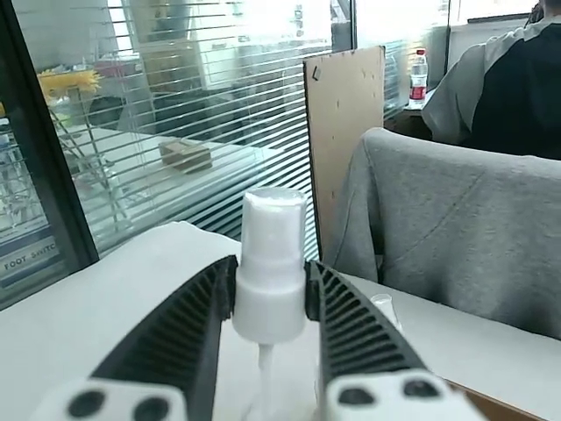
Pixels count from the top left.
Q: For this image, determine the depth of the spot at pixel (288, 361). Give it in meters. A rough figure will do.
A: It's 0.44 meters away.
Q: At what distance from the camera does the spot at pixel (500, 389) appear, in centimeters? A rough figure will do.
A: That's 39 centimeters.
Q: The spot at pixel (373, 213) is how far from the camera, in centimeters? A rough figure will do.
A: Roughly 59 centimeters.
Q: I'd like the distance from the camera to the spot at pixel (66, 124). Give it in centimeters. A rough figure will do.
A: Roughly 71 centimeters from the viewpoint.
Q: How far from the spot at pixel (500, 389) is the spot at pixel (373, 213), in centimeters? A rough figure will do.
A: Looks like 28 centimeters.
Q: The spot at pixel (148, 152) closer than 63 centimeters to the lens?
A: no
